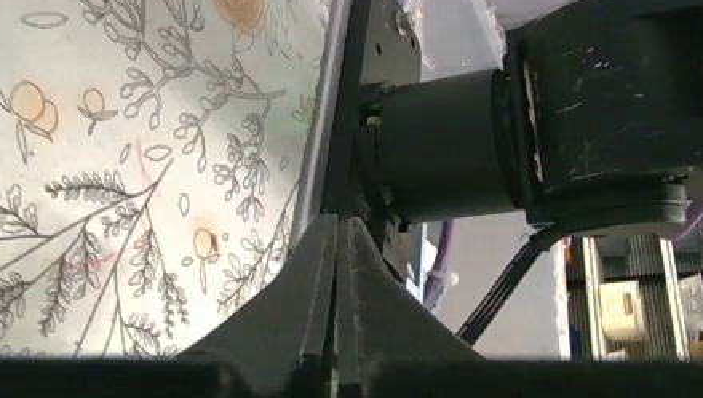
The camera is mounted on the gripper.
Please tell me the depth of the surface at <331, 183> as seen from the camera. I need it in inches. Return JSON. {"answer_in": 10.8}
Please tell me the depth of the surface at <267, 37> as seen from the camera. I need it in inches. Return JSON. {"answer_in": 10.0}
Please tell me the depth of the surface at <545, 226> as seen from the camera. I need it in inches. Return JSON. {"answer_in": 10.6}
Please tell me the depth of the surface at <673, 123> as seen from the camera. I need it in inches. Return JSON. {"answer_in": 8.9}
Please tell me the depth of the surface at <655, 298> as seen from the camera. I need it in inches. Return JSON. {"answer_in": 132.1}
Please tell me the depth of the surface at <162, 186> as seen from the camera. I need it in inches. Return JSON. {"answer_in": 7.5}
